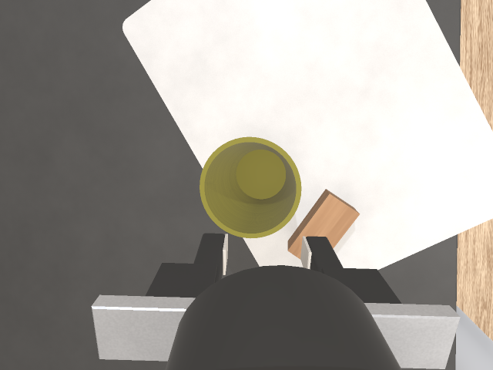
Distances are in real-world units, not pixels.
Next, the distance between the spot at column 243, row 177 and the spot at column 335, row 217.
roughly 9.9 centimetres
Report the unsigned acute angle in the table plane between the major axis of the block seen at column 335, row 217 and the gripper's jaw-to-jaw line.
roughly 59 deg
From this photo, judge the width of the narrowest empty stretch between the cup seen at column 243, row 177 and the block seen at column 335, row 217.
roughly 3.2 centimetres
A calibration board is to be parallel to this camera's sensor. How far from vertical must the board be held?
roughly 78 deg
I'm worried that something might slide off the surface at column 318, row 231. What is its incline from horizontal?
roughly 0 deg
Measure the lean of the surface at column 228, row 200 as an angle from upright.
roughly 5 deg
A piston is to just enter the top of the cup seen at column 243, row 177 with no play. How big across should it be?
roughly 6.8 centimetres
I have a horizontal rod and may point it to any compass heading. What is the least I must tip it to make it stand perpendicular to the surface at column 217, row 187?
roughly 5 deg
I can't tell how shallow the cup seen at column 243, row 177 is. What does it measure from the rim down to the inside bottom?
roughly 9.0 centimetres
